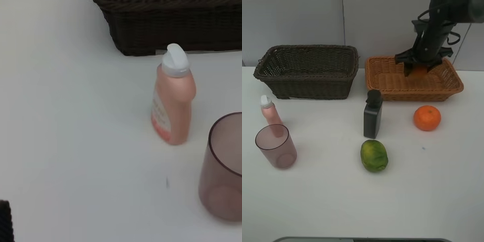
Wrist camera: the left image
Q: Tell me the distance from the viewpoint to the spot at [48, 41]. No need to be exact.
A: About 578 millimetres
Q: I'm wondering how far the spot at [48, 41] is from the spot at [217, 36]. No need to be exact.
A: About 237 millimetres
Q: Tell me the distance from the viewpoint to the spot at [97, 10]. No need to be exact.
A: About 622 millimetres
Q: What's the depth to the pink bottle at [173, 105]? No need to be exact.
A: About 416 millimetres
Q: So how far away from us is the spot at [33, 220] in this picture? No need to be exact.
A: About 408 millimetres
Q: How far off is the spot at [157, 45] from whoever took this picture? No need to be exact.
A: About 540 millimetres
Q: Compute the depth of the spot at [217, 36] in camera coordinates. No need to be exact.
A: About 532 millimetres
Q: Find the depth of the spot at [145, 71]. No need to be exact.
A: About 539 millimetres
